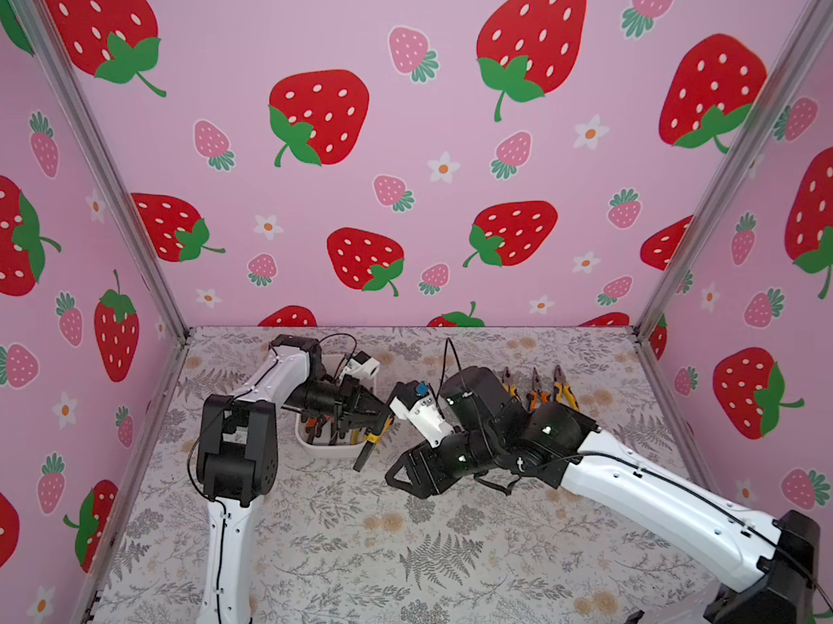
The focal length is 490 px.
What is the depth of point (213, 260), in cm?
110.6
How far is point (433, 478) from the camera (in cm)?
62.0
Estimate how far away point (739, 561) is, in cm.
42.1
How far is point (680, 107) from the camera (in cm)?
86.6
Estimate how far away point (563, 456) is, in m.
0.496
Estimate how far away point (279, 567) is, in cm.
86.6
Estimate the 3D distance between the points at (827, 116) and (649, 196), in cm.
28.3
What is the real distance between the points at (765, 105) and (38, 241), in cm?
123.3
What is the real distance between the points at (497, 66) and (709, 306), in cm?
65.2
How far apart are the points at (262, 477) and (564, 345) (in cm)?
85.7
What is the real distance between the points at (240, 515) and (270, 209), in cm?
66.0
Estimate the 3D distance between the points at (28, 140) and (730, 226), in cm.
125.5
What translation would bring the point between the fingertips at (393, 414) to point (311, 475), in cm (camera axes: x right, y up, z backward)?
-16.4, -13.3, -12.5
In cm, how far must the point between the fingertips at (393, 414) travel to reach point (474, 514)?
26.1
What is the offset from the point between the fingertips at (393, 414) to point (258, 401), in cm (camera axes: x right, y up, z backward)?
-18.4, 3.3, 20.7
